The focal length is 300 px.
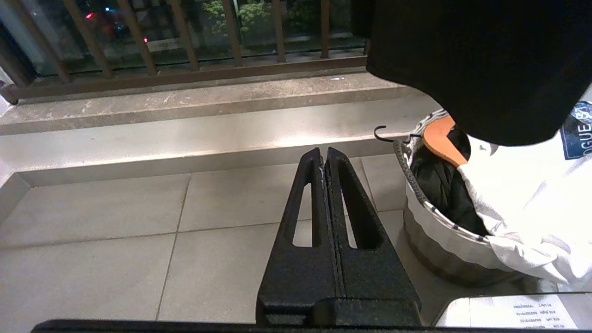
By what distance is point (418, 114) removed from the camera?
936mm

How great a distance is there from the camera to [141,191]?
964mm

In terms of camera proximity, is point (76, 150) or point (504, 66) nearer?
point (504, 66)

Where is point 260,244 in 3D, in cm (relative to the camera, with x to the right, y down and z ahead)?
(-10.0, 20.3, 81.4)

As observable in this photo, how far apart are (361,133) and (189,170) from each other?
0.58 m

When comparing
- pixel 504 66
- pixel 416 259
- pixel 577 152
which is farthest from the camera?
pixel 416 259

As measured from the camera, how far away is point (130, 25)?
30.04 inches

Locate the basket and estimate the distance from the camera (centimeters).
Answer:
(428, 214), 52.5 centimeters

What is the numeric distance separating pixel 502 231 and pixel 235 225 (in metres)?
0.64

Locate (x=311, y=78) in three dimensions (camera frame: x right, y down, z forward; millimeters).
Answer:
(38, -263, 883)

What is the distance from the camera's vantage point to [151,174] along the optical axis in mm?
1003

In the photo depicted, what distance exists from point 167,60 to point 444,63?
31.03 inches

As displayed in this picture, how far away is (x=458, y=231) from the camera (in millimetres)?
482

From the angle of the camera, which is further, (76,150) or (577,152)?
(76,150)

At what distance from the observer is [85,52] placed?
83.6 centimetres

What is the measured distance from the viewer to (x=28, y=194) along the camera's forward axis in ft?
3.24

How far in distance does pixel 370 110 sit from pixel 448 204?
0.43 m

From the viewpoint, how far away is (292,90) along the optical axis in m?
0.85
